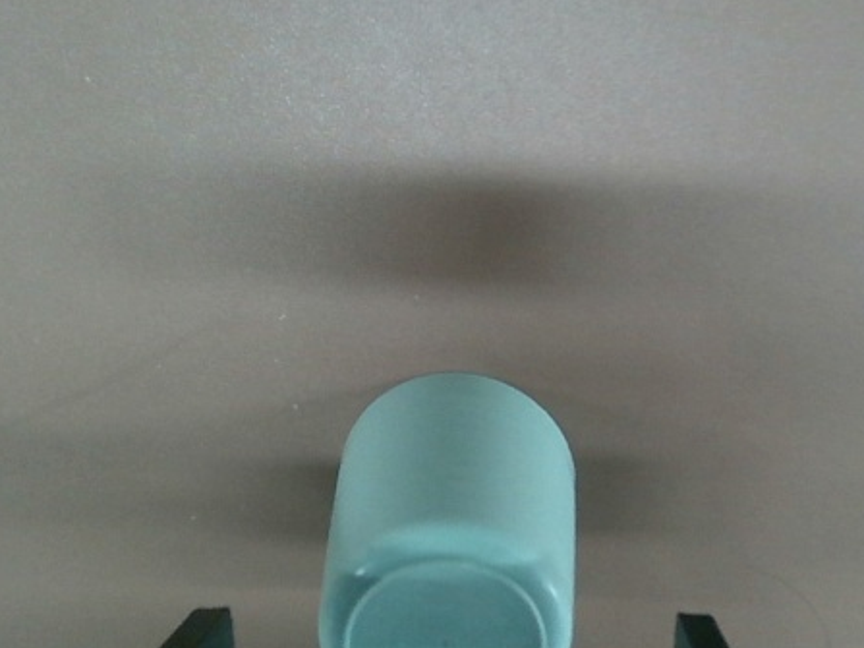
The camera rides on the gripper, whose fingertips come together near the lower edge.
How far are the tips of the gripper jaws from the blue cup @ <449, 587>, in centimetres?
approx 1.2 cm
